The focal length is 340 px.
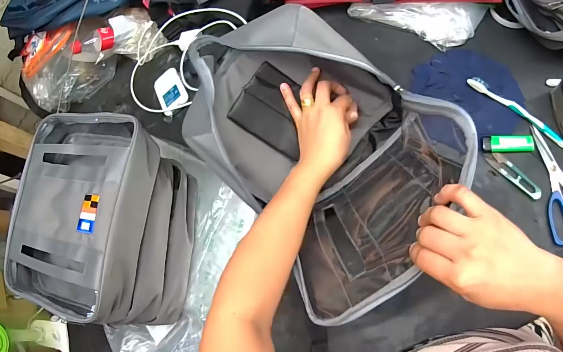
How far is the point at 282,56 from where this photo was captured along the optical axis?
45.7 centimetres

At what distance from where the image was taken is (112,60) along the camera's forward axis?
0.792 m

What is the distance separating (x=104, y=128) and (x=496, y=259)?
469 mm

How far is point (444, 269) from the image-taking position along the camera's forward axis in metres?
0.224

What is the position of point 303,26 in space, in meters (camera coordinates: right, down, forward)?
(0.020, -0.178, 0.379)

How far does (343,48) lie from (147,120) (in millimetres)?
483

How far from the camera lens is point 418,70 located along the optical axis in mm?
489

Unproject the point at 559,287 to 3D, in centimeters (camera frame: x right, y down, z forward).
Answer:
(21.1, 8.2, 18.7)

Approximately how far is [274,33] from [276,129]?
0.134 m

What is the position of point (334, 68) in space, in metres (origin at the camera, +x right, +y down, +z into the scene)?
(0.071, -0.153, 0.464)

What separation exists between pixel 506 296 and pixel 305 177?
0.836 feet

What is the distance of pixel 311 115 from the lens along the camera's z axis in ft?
1.444

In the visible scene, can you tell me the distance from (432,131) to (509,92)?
0.827 ft

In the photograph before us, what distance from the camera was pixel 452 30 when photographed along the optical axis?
47.2cm

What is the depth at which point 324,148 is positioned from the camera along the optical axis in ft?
1.378

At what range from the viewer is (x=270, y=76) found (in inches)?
18.07

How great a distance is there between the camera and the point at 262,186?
464mm

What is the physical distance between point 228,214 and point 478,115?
413 millimetres
